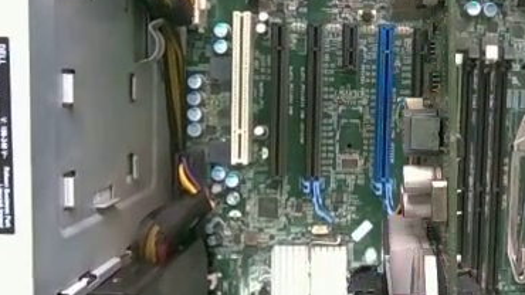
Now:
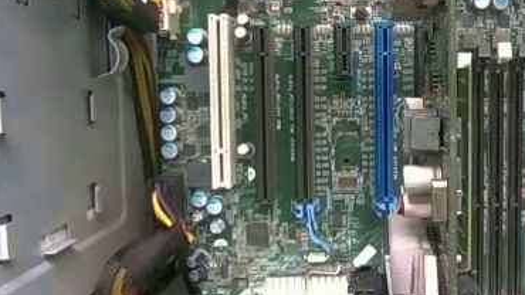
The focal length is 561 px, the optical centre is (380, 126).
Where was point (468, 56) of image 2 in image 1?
[460, 56]
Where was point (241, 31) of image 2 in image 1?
[262, 27]
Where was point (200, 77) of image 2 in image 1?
[224, 66]
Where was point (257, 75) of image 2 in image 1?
[274, 67]
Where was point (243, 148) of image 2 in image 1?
[259, 130]
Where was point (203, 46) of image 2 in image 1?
[227, 39]
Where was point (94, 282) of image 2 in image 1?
[131, 237]
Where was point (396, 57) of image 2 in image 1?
[396, 55]
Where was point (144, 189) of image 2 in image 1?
[171, 162]
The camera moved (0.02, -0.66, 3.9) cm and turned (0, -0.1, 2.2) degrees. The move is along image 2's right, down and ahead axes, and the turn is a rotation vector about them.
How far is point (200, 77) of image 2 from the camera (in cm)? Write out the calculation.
Match in image 1: (224, 66)
Lens distortion: small
With the camera's turn undone = (224, 66) rotated by (0, 0.1, -2.2) degrees = (223, 72)
Shift in x = 223 - 200 = 23 px
Pixels from centre = 223 - 380 = -157 px
Depth = (focal length · move right - pixels from centre · move ahead) / shift = (561 · 0.02 - (-157) · 3.9) / 23 = (11.22 - (-612.3)) / 23 = 623.52 / 23 = 27.1 cm
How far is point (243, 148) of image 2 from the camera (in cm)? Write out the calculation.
Match in image 1: (259, 130)
Lens distortion: small
With the camera's turn undone = (259, 130) rotated by (0, 0.1, -2.2) degrees = (260, 135)
Shift in x = 260 - 243 = 17 px
Pixels from centre = 260 - 380 = -120 px
Depth = (focal length · move right - pixels from centre · move ahead) / shift = (561 · 0.02 - (-120) · 3.9) / 17 = (11.22 - (-468)) / 17 = 479.22 / 17 = 28.2 cm
